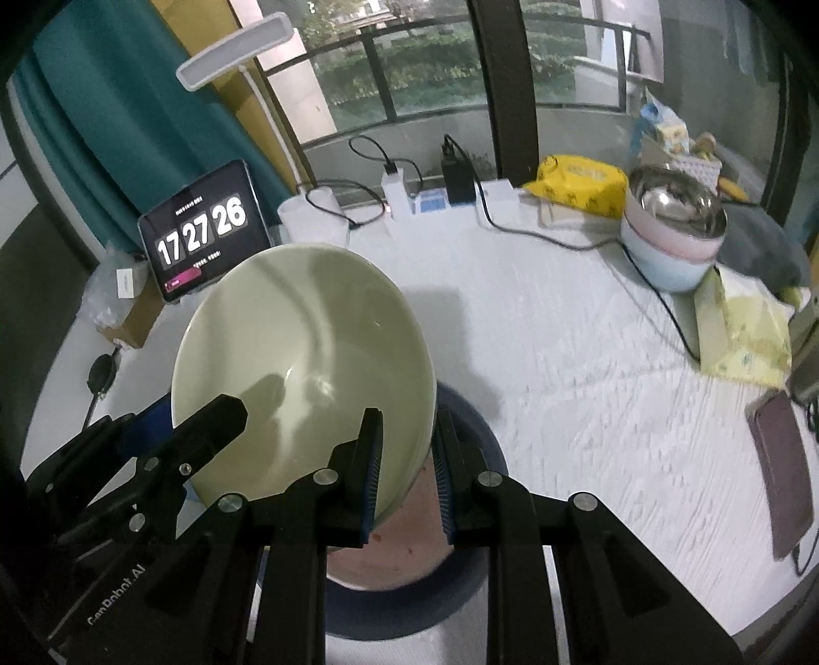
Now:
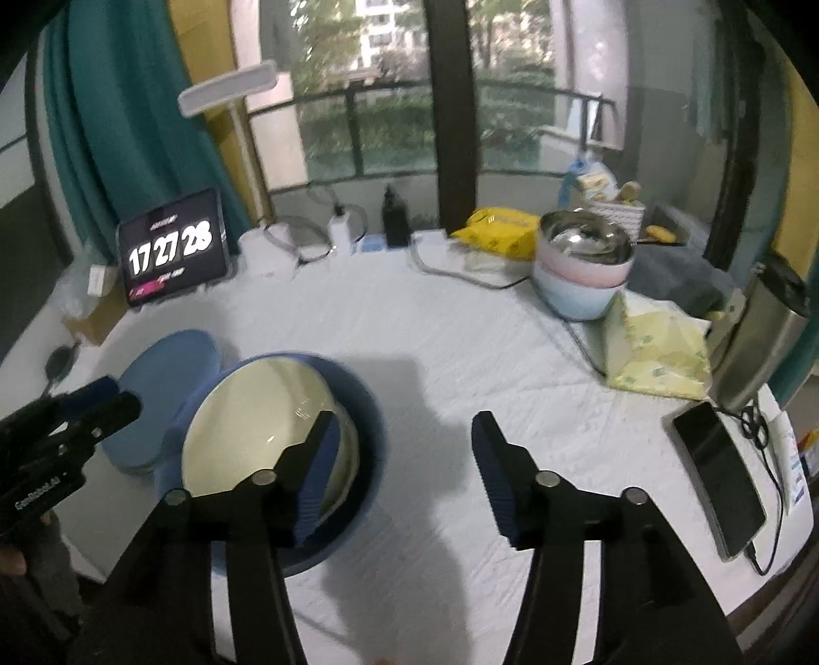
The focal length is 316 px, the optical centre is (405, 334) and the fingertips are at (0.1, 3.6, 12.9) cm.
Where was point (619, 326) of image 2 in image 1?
[713, 306]
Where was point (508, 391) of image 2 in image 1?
[605, 378]
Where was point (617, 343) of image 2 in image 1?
[712, 326]
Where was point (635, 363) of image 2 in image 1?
[731, 353]
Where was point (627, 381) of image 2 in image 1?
[720, 369]
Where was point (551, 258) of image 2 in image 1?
[643, 224]
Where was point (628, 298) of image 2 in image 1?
[723, 276]
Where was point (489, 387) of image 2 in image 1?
[585, 374]
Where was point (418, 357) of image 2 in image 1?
[506, 338]
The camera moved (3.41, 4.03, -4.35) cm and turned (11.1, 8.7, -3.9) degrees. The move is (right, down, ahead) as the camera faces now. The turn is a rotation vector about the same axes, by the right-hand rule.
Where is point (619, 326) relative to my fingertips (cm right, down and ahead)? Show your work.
Same point in image 1: (713, 306)
Lens distortion: large, but it mostly cancels out here
Without the rotation = (713, 306) rotated by (-11.1, -8.7, 3.9) degrees = (632, 384)
Shift in y = 384 − 326 = 58 px
Pixels from centre = 384 − 334 = 50 px
Depth = (focal length × move down − pixels from centre × move ahead) / shift = (316 × 4.03 − 50 × (-4.35)) / 58 = (1273.48 − (-217.5)) / 58 = 1490.98 / 58 = 25.7 cm
Right of the camera ≈ 20.9 cm
Down from the camera ≈ -0.8 cm
From the fingertips = (right, down, depth) − fingertips = (20.9, -0.8, 25.7) − (0.1, 3.6, 12.9) = (20.8, -4.4, 12.8) cm
Is that point where the fingertips would close? no
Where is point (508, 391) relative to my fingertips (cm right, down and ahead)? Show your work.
Same point in image 1: (605, 378)
Lens distortion: too large to triangulate
Estimated depth ≈ 28.2 cm
Right of the camera ≈ 9.7 cm
Down from the camera ≈ 5.3 cm
From the fingertips = (right, down, depth) − fingertips = (9.7, 5.3, 28.2) − (0.1, 3.6, 12.9) = (9.6, 1.7, 15.3) cm
Is that point where the fingertips would close? no
